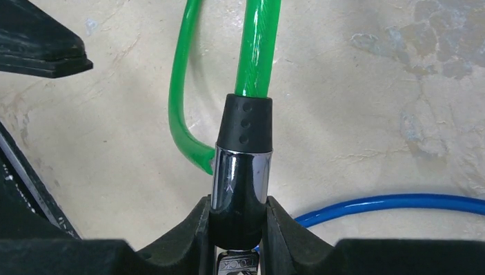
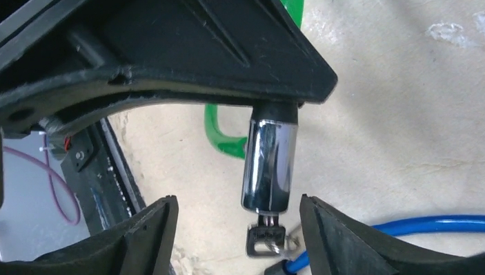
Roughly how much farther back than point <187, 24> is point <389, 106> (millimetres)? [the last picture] 124mm.
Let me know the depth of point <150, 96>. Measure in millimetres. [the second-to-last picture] 309mm.
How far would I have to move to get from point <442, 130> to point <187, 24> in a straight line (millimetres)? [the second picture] 197mm.
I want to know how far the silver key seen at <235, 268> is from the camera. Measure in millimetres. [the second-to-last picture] 117mm.
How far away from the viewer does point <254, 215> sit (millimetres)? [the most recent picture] 306mm.
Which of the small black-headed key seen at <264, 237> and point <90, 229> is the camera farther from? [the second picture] Point <90, 229>.
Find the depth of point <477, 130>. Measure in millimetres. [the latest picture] 201mm.
